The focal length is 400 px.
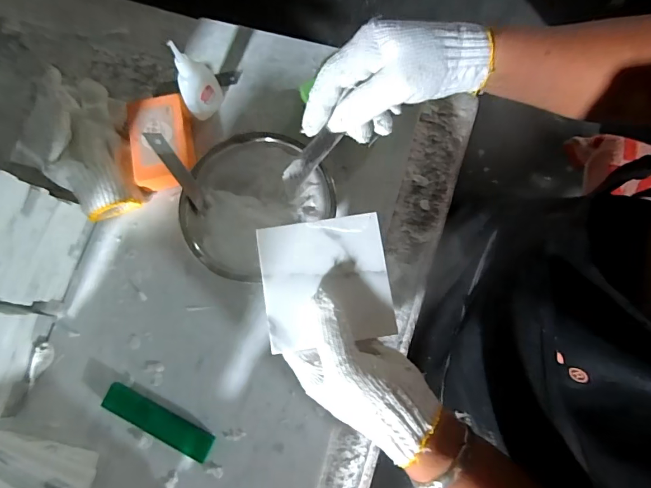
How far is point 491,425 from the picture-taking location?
0.378m

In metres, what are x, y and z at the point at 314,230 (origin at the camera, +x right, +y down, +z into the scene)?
(-0.009, -0.011, 0.325)

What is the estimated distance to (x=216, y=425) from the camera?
38.0 cm

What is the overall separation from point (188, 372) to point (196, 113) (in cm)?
27.3

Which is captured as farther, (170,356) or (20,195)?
(170,356)

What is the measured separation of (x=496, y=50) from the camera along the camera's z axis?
30.6cm

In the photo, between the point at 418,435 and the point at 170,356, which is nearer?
the point at 418,435

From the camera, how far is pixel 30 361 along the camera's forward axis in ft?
1.271

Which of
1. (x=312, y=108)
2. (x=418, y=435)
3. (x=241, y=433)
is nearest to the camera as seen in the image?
(x=418, y=435)

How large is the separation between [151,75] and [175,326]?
29.8 centimetres

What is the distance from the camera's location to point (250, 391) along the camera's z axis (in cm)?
38.5

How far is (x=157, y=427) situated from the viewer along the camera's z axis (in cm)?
37.5

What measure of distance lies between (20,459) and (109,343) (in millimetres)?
112

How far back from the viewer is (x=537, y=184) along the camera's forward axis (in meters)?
1.212

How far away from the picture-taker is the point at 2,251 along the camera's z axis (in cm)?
32.4

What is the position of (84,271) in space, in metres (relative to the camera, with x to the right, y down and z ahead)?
(-0.253, 0.028, 0.417)

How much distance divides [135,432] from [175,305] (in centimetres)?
12.4

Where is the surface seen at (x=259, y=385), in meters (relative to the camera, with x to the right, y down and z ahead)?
(-0.064, 0.137, 0.385)

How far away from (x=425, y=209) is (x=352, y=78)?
167 millimetres

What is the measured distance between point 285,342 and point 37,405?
10.73 inches

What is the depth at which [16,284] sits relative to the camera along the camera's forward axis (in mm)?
352

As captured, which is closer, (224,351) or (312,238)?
(312,238)

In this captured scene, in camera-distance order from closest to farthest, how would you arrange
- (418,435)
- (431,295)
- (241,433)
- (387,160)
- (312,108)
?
(418,435), (312,108), (241,433), (387,160), (431,295)
